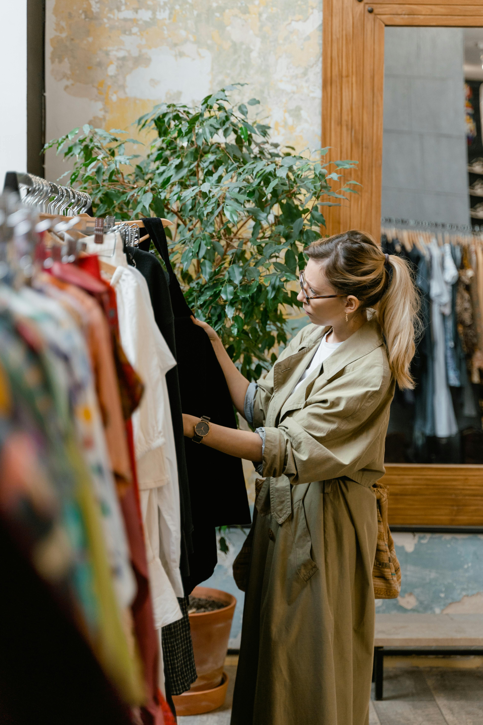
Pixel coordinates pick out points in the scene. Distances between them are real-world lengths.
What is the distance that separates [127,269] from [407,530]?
2.04m

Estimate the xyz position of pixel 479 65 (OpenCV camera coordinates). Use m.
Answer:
(1.01, -1.26, 2.46)

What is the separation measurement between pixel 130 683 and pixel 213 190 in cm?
143

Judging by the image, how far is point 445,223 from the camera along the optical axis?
2531 mm

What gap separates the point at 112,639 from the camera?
473 millimetres

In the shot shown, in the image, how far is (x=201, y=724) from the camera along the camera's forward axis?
210cm

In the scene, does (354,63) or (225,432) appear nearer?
(225,432)

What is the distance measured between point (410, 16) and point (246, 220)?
1.25m

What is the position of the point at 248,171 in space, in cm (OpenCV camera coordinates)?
(2, -58, 176)

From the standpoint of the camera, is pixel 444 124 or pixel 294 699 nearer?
pixel 294 699

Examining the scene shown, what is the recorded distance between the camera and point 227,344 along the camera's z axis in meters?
1.99

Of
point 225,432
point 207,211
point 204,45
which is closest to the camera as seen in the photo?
point 225,432

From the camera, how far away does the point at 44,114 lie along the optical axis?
239cm

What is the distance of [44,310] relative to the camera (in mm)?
497

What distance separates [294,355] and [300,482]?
45 cm

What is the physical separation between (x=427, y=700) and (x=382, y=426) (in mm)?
1377

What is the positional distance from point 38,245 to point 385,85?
2269 mm

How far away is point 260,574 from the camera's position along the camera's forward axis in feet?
5.66

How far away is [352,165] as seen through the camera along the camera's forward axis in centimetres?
199

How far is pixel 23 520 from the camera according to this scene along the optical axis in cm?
45

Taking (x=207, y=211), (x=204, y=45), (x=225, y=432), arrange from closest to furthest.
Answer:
(x=225, y=432), (x=207, y=211), (x=204, y=45)

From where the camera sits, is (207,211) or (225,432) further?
(207,211)

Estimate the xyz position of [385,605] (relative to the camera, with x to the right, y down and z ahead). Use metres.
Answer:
(0.63, 1.06, 2.54)
